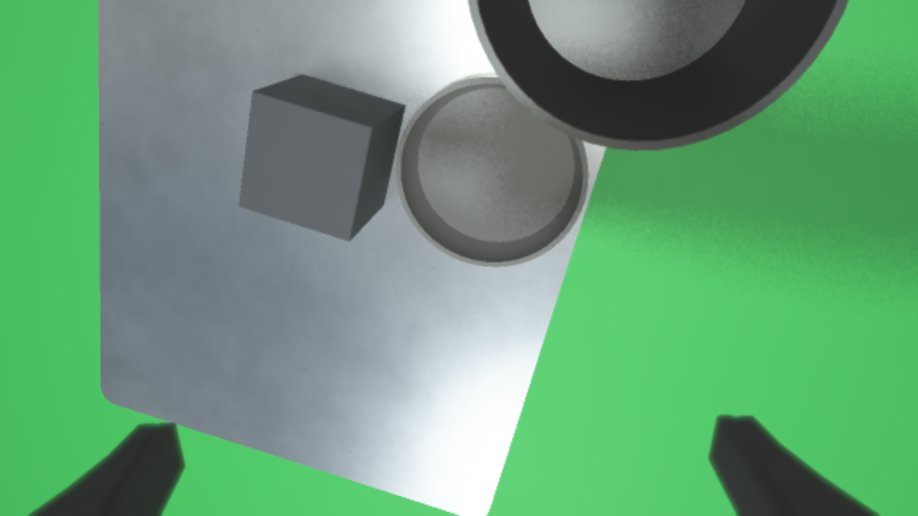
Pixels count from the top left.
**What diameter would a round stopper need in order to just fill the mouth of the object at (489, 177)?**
0.085 meters

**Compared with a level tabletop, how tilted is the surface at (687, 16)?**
0°

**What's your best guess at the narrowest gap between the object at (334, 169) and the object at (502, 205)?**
0.005 meters

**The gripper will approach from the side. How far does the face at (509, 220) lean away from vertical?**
90°

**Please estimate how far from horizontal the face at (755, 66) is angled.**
87°

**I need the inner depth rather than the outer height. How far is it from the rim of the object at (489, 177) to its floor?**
0.016 meters

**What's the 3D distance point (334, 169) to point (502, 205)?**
0.087 meters

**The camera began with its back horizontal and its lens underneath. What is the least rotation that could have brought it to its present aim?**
25°

